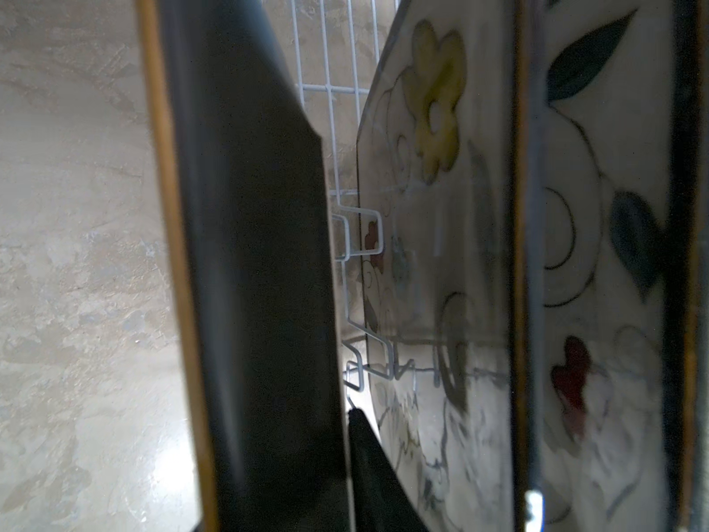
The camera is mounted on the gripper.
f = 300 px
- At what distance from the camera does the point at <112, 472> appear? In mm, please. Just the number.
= 195
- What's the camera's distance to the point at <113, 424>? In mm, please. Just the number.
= 194
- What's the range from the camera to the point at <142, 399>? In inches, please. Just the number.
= 8.0
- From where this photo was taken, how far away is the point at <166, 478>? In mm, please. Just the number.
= 215
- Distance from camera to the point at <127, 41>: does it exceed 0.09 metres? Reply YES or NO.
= YES
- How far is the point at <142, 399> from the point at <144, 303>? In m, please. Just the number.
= 0.067
